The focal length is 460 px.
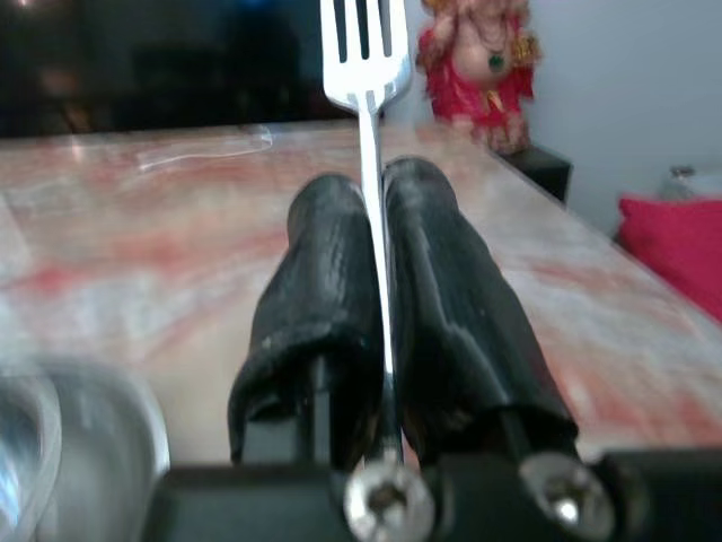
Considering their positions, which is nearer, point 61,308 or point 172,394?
point 172,394

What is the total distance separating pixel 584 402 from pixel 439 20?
1122 millimetres

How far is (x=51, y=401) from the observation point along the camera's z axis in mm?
187

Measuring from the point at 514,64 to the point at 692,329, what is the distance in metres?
1.059

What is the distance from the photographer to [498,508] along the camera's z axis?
0.057 metres

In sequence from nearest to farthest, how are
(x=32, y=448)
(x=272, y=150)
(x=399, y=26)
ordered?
1. (x=399, y=26)
2. (x=32, y=448)
3. (x=272, y=150)

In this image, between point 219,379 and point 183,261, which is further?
point 183,261

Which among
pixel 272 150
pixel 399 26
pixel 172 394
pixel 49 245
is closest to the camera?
pixel 399 26

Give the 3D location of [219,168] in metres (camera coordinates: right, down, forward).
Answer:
(-0.220, -0.154, 0.717)

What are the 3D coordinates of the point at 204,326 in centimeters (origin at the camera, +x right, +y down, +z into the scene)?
(-10.9, 4.3, 32.2)

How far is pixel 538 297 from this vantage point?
344 mm

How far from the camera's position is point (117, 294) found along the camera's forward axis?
371 mm

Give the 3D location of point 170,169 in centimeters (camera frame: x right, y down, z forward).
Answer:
(-30.2, -15.5, 72.8)

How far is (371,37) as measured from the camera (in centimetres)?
12.1

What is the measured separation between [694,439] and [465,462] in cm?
22.2

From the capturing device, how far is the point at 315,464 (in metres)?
0.061

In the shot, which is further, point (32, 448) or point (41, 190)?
point (41, 190)

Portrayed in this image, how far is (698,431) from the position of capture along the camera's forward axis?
22.4cm

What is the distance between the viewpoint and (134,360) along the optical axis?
11.36 inches

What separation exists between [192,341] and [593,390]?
24.9 cm

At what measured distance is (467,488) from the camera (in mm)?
59

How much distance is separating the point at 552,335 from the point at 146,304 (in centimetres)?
29.9

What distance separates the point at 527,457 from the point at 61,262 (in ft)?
1.580
